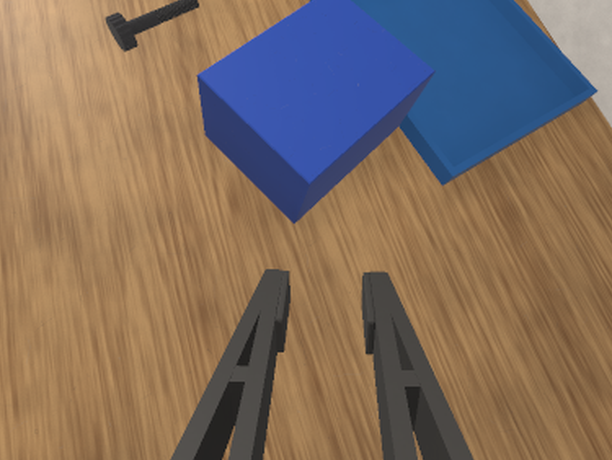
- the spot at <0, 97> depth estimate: 31.8 cm
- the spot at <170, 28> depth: 35.6 cm
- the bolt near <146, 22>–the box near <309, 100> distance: 17.2 cm
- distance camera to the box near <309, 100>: 26.4 cm
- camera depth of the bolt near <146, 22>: 33.3 cm
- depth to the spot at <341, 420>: 29.3 cm
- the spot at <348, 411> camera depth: 29.4 cm
